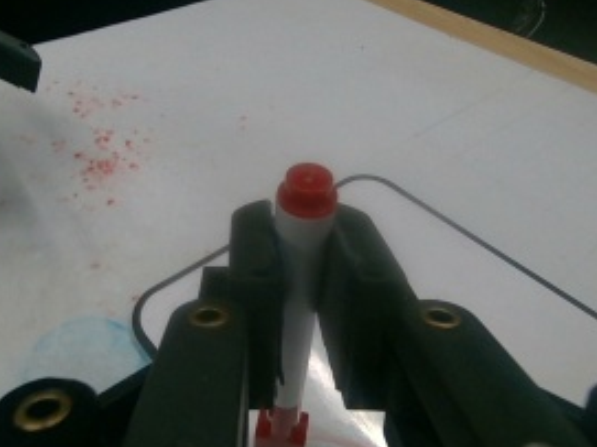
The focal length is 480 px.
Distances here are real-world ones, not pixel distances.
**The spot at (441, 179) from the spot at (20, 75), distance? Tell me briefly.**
Straight line: 236 mm.

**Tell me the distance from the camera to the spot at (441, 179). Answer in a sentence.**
I'd estimate 286 mm.

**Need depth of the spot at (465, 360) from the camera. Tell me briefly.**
Roughly 65 mm.

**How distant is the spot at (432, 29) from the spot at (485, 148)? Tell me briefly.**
Close to 182 mm.

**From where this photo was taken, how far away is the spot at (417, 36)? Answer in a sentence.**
The depth is 429 mm.

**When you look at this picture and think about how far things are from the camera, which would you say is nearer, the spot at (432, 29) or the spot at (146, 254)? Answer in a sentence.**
The nearer one is the spot at (146, 254).

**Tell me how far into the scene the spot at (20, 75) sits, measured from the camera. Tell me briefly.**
Approximately 232 mm.

